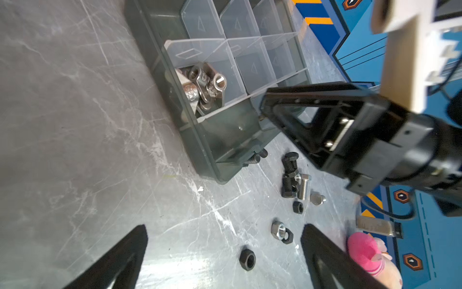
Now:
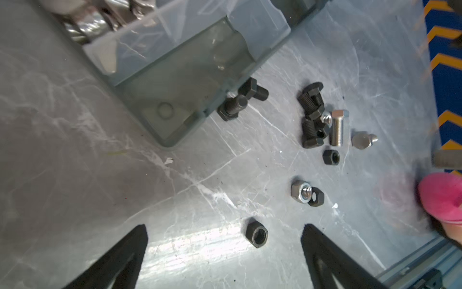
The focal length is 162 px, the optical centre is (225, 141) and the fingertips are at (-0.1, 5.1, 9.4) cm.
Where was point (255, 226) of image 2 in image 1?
[248, 252]
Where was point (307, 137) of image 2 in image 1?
[285, 189]
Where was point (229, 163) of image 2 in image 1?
[236, 198]
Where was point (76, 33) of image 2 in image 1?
[178, 96]
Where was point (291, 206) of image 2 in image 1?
[270, 241]
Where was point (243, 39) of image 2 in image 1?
[257, 114]
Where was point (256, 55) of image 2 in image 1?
[263, 126]
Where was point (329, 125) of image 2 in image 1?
[299, 184]
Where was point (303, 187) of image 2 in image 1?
[280, 226]
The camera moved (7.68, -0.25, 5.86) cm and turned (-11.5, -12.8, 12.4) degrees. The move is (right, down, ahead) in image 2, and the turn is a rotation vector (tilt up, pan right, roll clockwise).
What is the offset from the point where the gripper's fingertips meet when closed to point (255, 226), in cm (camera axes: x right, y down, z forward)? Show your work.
In image 1: (248, 252)
Lens distortion: small
Without the rotation = (248, 252) rotated by (11.5, 12.8, -12.4) degrees = (302, 205)
Shift in x = 302 - 255 = 47 px
Pixels from centre = 302 - 225 = 77 px
Depth = (focal length · move right - pixels from centre · move ahead) / shift = (162 · 7.68 - 77 · 5.86) / 47 = (1244.16 - 451.22) / 47 = 792.94 / 47 = 16.9 cm
Right of the camera ≈ 3.1 cm
Down from the camera ≈ 8.2 cm
From the fingertips = (right, down, depth) - fingertips = (3.1, 8.2, 16.9) - (-0.1, 5.1, 9.4) = (3.2, 3.1, 7.5) cm
If I closed now, would that point be between the fingertips? no
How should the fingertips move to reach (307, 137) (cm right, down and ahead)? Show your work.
In image 1: (285, 189)
Lens distortion: small
Without the rotation = (285, 189) rotated by (11.5, 12.8, -12.4) degrees = (334, 140)
Shift in x = 334 - 307 = 27 px
Pixels from centre = 334 - 225 = 109 px
Depth = (focal length · move right - pixels from centre · move ahead) / shift = (162 · 7.68 - 109 · 5.86) / 27 = (1244.16 - 638.74) / 27 = 605.42 / 27 = 22.4 cm
Right of the camera = (x - centre x) · depth / focal length = (307 - 225) · 22.4 / 162 = 11.3 cm
Down from the camera = (y - centre y) · depth / focal length = (137 - 141) · 22.4 / 162 = -0.6 cm
From the fingertips = (right, down, depth) - fingertips = (11.3, -0.6, 22.4) - (-0.1, 5.1, 9.4) = (11.4, -5.7, 13.0) cm
If I closed now, would that point be between the fingertips? no
